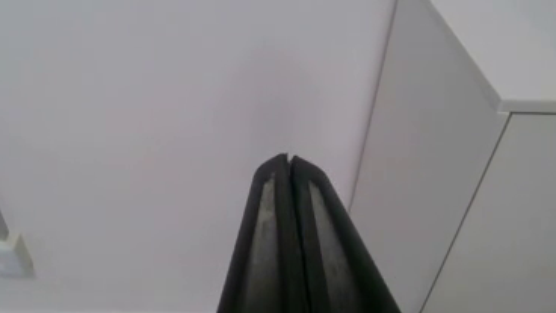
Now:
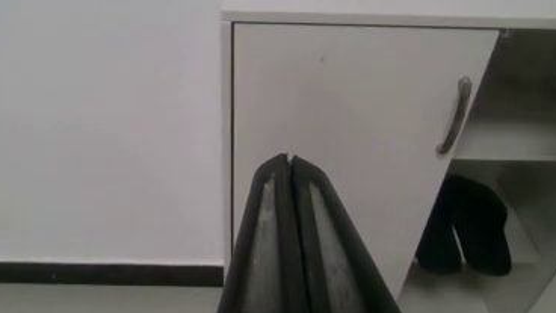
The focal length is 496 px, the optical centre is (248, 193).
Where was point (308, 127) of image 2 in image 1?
[552, 225]
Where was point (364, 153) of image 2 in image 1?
out of view
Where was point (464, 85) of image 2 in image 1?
out of view
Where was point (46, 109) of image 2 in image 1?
[148, 163]
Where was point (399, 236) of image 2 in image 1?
out of view
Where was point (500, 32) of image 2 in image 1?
out of view
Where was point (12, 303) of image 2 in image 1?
out of view
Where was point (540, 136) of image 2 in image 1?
out of view
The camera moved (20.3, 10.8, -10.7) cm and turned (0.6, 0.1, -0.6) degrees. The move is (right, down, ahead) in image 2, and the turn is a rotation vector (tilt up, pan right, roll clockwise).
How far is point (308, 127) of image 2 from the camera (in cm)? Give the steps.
In image 1: (552, 225)
Lens distortion: small
Without the rotation = (552, 225) rotated by (-0.6, -0.1, 0.6) degrees = (551, 233)
Shift in x = 551 - 308 = 243 px
Pixels from centre = 551 - 248 = 303 px
Depth = (focal length * move right - pixels from centre * move ahead) / shift = (496 * 20.3 - 303 * (-10.7)) / 243 = (10068.8 - (-3242.1)) / 243 = 13310.9 / 243 = 54.8 cm
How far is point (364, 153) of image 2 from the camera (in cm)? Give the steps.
In image 1: out of view, so can't triangulate
Depth: about 57.5 cm
